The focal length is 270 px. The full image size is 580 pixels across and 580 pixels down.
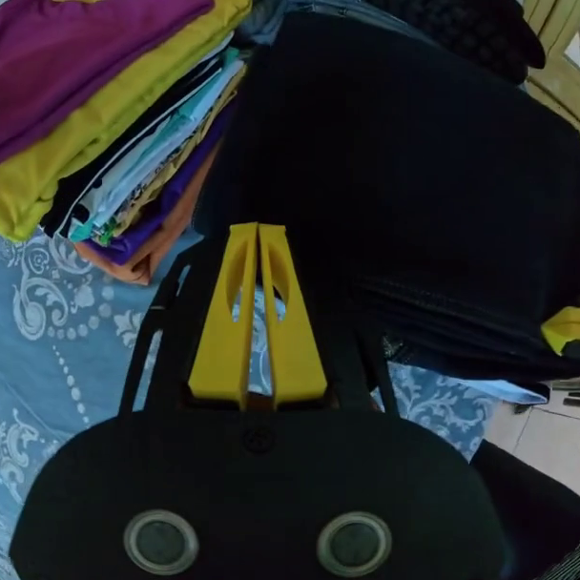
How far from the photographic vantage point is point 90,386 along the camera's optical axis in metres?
0.458

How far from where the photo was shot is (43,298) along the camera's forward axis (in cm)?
46.0

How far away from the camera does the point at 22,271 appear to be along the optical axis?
0.450 m

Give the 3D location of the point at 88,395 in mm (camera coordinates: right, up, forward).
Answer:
(-414, -247, 454)

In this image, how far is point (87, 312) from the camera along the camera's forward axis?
477mm

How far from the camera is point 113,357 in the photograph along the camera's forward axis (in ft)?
1.555

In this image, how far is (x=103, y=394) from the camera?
460 mm

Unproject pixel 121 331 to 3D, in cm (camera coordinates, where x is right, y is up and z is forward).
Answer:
(-33.8, -9.8, 48.2)

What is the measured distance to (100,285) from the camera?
0.486 metres

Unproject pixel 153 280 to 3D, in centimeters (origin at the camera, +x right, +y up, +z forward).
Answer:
(-27.0, 1.1, 49.0)

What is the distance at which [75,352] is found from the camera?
0.463 meters

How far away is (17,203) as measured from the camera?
0.169 metres
